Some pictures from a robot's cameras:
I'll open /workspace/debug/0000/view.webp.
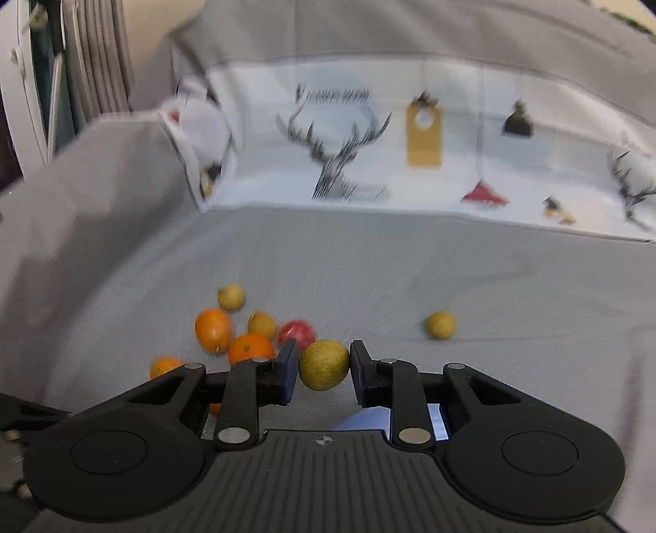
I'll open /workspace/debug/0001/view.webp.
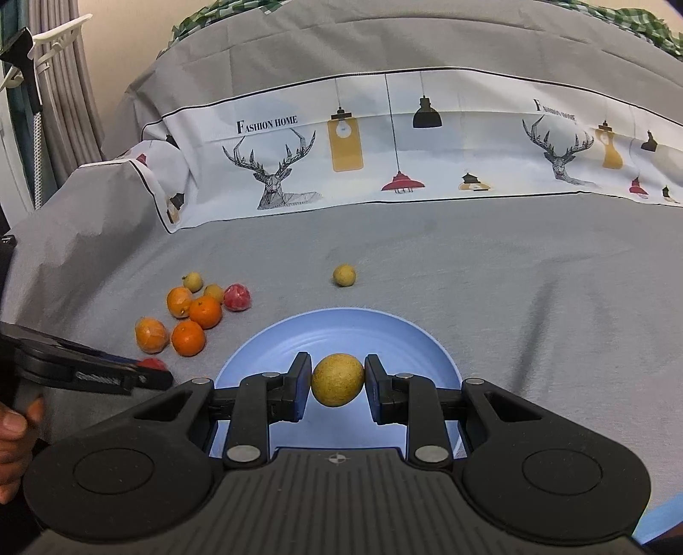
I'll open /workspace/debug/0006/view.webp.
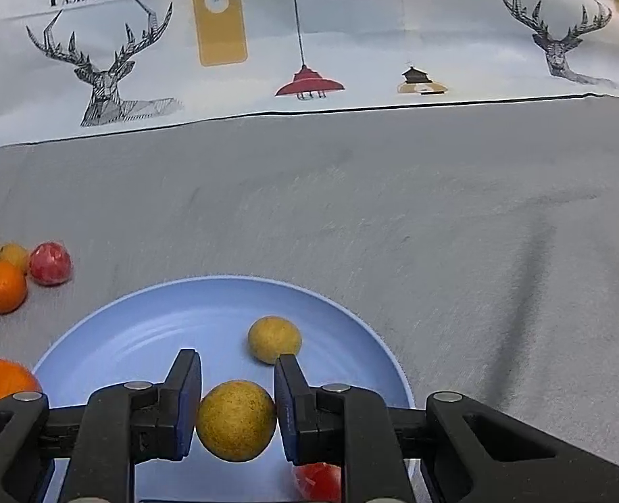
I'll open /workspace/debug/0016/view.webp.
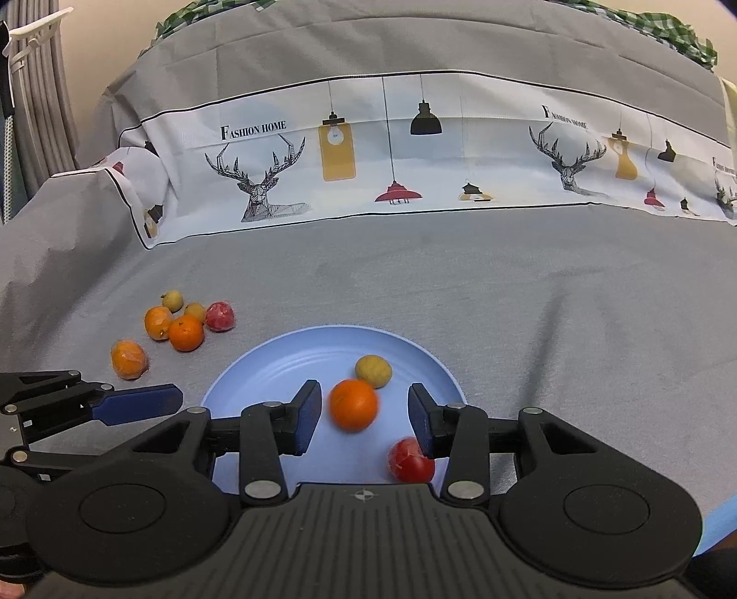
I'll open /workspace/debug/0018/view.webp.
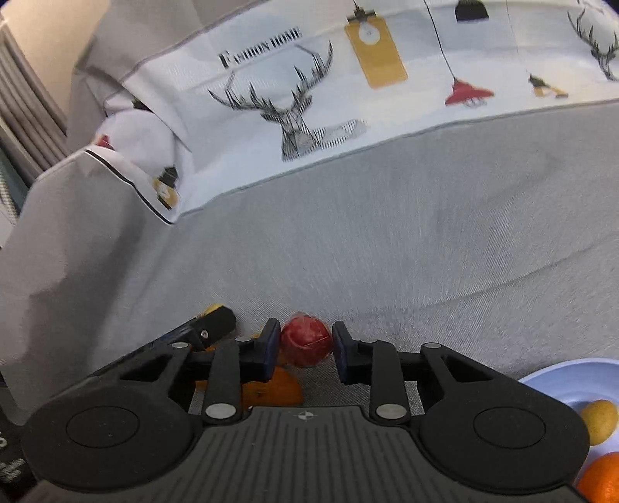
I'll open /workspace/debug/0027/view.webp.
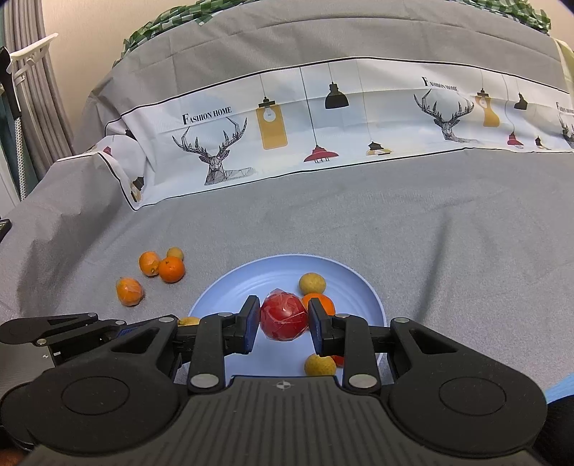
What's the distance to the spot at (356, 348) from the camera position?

7.4 centimeters

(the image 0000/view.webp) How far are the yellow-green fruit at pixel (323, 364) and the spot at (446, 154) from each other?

46.0 centimeters

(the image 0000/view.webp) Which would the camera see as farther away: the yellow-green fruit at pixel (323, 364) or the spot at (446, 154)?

The spot at (446, 154)

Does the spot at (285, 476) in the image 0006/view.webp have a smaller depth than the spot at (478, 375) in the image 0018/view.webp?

No

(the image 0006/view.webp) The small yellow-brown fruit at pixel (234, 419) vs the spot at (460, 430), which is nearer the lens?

The spot at (460, 430)

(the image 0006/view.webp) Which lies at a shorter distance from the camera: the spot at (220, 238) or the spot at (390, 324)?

The spot at (390, 324)

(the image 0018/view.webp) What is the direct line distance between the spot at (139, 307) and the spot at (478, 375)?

32.7 centimeters

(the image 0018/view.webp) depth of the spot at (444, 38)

29.1 centimeters

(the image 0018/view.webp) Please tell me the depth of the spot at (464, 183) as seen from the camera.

22.8 centimeters

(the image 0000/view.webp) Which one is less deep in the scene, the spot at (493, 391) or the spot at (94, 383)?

The spot at (493, 391)

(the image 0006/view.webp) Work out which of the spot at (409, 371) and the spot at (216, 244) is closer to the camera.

The spot at (409, 371)

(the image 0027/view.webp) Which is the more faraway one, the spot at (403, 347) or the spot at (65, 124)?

The spot at (65, 124)

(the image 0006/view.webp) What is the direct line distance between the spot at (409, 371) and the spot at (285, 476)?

9.4 centimeters

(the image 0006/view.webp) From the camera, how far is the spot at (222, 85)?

59.3 centimeters

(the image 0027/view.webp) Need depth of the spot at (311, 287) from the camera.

28.3 centimeters

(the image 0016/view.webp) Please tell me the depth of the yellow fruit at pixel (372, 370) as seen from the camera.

26.7 centimeters

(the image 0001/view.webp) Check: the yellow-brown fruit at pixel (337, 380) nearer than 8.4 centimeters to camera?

No

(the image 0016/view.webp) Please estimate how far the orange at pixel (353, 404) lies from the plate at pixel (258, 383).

9.8 centimeters

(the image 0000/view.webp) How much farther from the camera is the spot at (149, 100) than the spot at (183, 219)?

12.0 centimeters

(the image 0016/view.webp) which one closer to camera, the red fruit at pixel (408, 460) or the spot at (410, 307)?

The red fruit at pixel (408, 460)

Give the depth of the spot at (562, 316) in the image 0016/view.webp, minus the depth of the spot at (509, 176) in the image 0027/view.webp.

-9.0 centimeters

